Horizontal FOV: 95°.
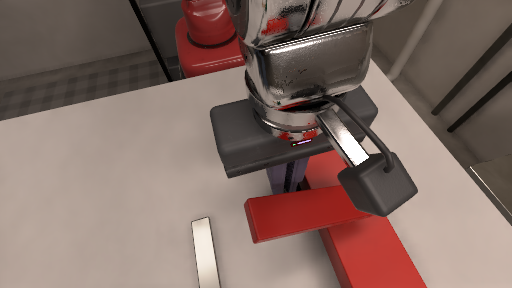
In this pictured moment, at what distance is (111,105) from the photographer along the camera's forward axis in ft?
1.442

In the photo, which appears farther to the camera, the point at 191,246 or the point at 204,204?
the point at 204,204

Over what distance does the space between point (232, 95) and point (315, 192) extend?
0.883ft

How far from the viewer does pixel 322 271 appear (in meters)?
0.279

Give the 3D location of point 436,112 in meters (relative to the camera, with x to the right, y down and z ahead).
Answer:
(1.197, -0.209, 1.554)

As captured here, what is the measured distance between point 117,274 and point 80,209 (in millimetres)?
115

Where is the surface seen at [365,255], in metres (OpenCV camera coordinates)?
(0.115, 0.117, 0.246)

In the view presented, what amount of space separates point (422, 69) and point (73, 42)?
8.723 feet

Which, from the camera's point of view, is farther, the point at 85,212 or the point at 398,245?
the point at 85,212

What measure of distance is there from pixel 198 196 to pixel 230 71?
0.261m

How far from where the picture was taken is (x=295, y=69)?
118mm

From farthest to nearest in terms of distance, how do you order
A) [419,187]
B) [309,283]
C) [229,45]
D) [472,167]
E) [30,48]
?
[30,48] → [229,45] → [472,167] → [419,187] → [309,283]

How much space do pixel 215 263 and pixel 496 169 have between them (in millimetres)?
611

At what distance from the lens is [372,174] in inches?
4.24

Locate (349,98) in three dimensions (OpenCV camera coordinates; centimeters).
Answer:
(7.4, -3.6, 18.7)

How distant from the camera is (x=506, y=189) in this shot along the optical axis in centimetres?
47.8

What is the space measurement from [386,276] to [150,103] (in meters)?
0.438

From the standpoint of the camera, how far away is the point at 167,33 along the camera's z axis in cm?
122.8

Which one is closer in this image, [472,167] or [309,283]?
[309,283]

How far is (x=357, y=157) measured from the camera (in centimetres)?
12.3

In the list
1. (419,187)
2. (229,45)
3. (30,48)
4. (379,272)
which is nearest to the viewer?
(379,272)

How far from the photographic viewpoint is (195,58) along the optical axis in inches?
28.60

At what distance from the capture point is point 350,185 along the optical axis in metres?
0.118
